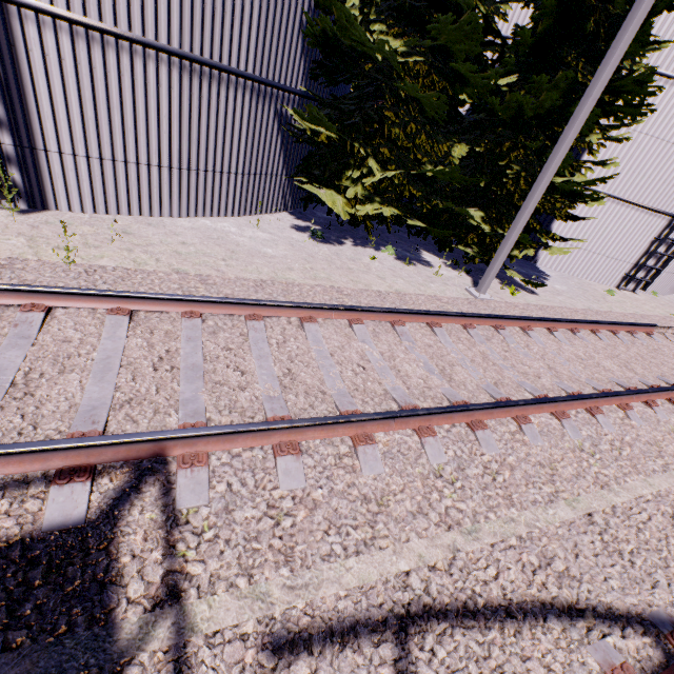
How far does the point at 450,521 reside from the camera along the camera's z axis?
3.07m

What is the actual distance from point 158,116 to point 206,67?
1.24m

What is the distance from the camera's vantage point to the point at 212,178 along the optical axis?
7.25 m

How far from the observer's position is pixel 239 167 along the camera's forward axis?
756cm

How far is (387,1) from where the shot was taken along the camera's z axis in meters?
7.11

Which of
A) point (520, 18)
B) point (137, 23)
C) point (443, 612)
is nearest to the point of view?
point (443, 612)

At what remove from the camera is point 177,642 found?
6.46 feet

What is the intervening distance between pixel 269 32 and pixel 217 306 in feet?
19.4

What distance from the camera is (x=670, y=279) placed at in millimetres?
13602

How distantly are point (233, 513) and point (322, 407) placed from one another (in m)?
1.37

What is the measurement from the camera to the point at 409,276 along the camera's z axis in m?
8.02

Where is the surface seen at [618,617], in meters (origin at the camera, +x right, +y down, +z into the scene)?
(2.21, 2.21, 2.65)

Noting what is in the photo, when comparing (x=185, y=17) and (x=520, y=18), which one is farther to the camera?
(x=520, y=18)

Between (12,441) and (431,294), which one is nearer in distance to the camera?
(12,441)

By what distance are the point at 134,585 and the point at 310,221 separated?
28.8 feet

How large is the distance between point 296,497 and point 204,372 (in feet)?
5.43

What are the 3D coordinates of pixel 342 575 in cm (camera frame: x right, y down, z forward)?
(4, 178, 252)

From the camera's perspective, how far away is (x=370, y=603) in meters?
2.36

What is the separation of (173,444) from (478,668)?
261cm

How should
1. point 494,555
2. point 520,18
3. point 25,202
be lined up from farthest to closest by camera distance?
point 520,18
point 25,202
point 494,555

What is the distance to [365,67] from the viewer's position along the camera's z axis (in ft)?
23.8

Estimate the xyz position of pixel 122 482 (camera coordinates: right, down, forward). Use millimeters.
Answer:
(-1585, 1079, 2492)

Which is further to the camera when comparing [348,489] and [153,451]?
[348,489]
